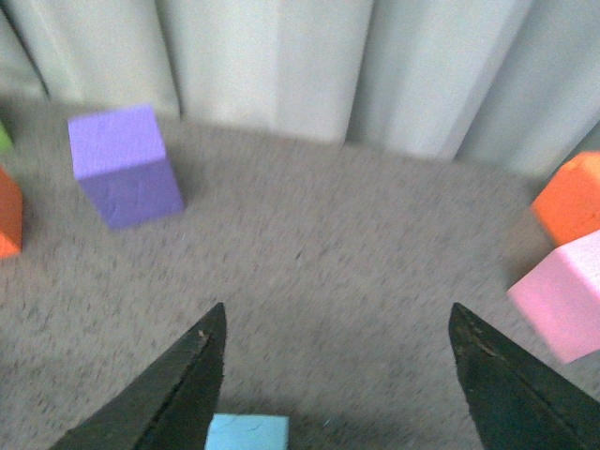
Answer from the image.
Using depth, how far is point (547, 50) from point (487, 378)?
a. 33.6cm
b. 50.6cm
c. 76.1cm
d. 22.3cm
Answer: a
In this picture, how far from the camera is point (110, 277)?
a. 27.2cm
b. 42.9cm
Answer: a
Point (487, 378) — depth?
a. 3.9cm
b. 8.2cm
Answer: b
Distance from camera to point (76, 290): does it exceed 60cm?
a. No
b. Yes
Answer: a
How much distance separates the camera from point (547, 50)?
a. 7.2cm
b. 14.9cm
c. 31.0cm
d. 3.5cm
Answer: c
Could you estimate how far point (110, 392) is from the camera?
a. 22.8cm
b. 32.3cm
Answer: a
